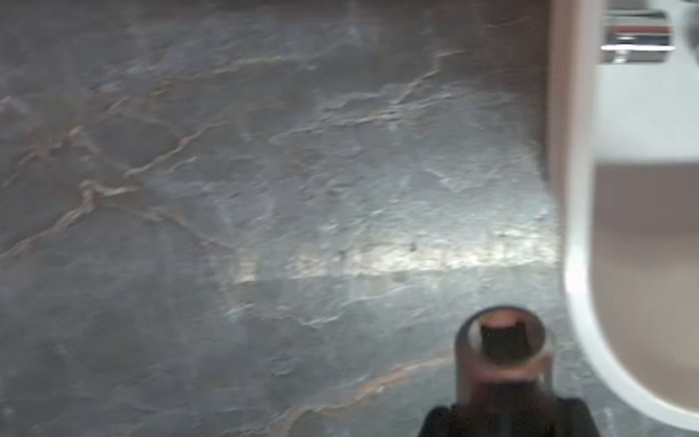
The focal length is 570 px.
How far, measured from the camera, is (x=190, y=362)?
21.5 cm

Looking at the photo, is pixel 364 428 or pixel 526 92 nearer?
pixel 526 92

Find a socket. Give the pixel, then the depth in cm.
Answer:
(504, 353), 7.3 cm

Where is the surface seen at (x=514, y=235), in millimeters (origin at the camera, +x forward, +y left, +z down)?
(187, -55, 6)

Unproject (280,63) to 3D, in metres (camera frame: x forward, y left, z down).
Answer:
(0.171, 0.019, -0.042)

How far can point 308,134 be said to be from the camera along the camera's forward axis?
17.9 centimetres

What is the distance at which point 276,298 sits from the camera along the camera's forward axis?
203mm

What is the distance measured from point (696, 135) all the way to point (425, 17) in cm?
9.5

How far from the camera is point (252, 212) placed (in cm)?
19.1

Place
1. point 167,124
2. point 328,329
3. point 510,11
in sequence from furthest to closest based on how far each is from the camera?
point 328,329 → point 167,124 → point 510,11

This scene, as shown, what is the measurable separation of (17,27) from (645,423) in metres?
0.239

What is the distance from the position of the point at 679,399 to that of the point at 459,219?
0.268ft

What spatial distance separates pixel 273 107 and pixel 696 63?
5.14 inches

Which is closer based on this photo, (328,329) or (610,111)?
(610,111)

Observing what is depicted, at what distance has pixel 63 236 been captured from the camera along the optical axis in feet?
0.654

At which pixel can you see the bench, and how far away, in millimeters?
(51, 133), 186 millimeters

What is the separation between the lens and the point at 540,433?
7.4 cm

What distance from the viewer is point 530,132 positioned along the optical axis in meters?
0.172

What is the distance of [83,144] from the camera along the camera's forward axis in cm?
18.7
